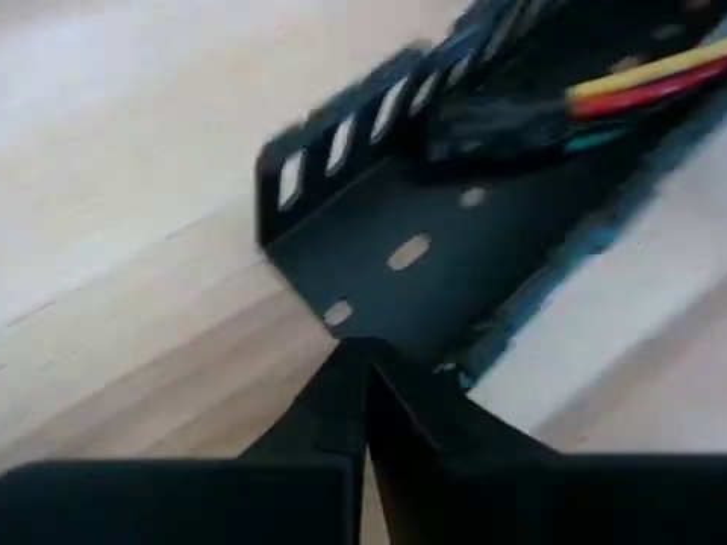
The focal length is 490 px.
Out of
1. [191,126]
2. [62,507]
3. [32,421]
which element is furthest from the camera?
[191,126]

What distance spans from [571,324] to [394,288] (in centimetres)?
4.9

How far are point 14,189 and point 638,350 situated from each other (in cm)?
16.1

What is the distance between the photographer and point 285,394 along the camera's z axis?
0.111 metres

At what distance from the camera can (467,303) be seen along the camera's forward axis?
119 mm

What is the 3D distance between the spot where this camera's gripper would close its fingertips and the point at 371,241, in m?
0.030

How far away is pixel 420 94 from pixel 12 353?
0.362 ft

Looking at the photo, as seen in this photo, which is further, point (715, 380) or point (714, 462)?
point (715, 380)

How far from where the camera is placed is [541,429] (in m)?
0.121

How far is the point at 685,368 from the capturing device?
5.27 inches

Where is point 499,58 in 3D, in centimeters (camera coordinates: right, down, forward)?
(3.6, -5.7, 13.4)

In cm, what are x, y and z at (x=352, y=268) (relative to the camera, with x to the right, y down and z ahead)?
(-0.3, -0.1, 11.9)

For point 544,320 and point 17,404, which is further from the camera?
point 544,320

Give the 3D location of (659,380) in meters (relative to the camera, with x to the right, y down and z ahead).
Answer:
(0.076, 0.028, 0.131)

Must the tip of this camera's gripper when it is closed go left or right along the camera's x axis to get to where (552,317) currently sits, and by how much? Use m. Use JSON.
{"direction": "right", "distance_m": 0.047}

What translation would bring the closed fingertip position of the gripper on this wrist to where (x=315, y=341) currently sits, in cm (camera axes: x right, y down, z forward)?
(-1.3, -0.4, 0.5)

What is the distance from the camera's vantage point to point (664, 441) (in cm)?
12.7

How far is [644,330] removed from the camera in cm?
13.5

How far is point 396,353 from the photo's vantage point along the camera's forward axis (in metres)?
0.095

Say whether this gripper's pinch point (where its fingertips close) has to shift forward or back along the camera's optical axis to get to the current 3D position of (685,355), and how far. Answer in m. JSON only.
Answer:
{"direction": "forward", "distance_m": 0.025}

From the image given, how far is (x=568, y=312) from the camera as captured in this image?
0.433ft

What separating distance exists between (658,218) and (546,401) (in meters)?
0.066

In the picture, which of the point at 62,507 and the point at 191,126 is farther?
the point at 191,126

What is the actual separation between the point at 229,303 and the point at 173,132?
4.8 cm

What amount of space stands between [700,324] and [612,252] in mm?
30

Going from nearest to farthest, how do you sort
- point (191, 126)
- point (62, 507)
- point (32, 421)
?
1. point (62, 507)
2. point (32, 421)
3. point (191, 126)

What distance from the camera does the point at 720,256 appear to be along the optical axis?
0.147 metres
